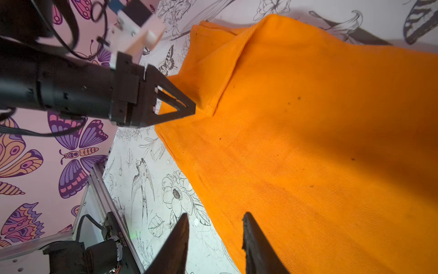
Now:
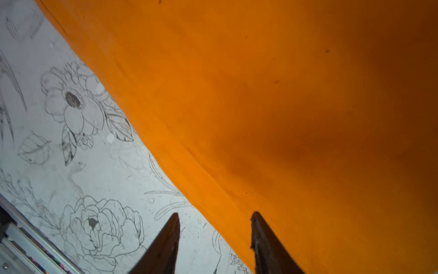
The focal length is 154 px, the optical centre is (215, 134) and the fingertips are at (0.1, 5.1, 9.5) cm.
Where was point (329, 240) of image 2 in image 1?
out of view
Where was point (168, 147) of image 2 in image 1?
[232, 238]
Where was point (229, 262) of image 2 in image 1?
out of view
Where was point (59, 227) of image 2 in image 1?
out of view
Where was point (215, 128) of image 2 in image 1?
[267, 225]
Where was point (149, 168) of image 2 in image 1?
[222, 250]
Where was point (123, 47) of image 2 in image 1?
[202, 166]
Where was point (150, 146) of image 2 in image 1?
[221, 234]
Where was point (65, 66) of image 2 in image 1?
[173, 173]
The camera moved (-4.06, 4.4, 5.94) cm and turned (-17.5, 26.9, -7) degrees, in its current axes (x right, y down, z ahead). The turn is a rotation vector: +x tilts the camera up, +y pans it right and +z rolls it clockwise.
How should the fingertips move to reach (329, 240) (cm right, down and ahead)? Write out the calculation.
Same point in image 1: out of view, so can't triangulate
Estimated depth ≈ 14.5 cm
Right of the camera ≈ 10.8 cm
Down from the camera ≈ 9.3 cm
From the fingertips = (right, down, depth) - fingertips = (10.8, 9.3, 14.5) - (0.1, 5.1, 9.5) = (10.7, 4.2, 5.0) cm
Is that point where the fingertips would close? no
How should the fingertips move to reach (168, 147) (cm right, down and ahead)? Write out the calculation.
Same point in image 1: (232, 238)
Lens distortion: small, but non-square pixels can throw off triangulation
Estimated depth ≈ 16.0 cm
Right of the camera ≈ -4.9 cm
Down from the camera ≈ 1.2 cm
From the fingertips = (right, down, depth) - fingertips = (-4.9, 1.2, 16.0) - (0.1, 5.1, 9.5) = (-5.0, -3.9, 6.5) cm
Is that point where the fingertips would close? no
